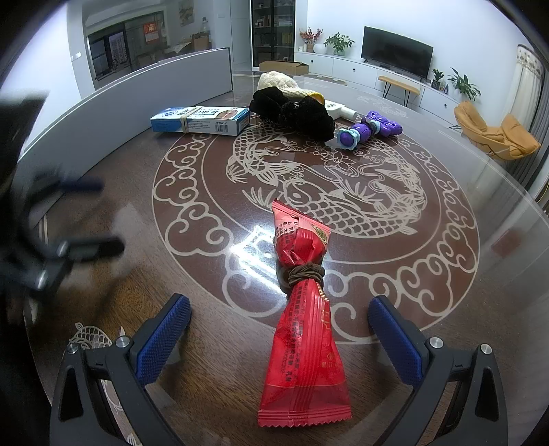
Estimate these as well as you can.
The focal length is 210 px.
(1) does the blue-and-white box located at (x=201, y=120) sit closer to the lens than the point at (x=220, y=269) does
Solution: no
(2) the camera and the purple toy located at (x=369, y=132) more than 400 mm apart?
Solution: no
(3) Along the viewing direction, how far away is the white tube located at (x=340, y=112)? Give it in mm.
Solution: The white tube located at (x=340, y=112) sits about 288 mm away.
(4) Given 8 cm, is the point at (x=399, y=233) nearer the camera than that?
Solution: no
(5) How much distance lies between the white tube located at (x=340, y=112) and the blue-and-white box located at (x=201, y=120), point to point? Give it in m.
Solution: It's about 0.213 m.
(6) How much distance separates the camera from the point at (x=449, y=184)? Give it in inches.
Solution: Looks like 9.0 in.
